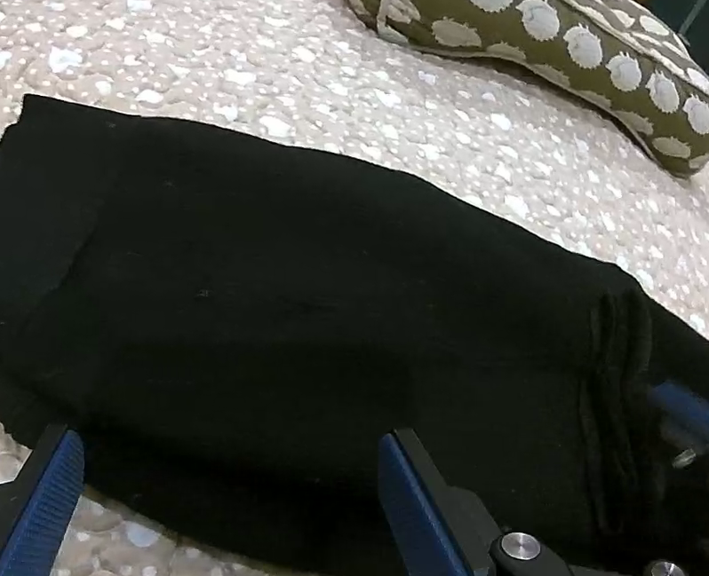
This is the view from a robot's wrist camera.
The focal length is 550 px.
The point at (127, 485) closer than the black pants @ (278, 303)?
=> Yes.
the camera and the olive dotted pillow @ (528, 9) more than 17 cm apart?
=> Yes.
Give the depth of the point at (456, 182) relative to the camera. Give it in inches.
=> About 11.6 in.
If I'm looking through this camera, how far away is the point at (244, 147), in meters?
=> About 0.194 m.
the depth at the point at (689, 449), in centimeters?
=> About 15.4 cm.
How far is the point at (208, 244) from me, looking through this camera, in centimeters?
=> About 16.8 cm.
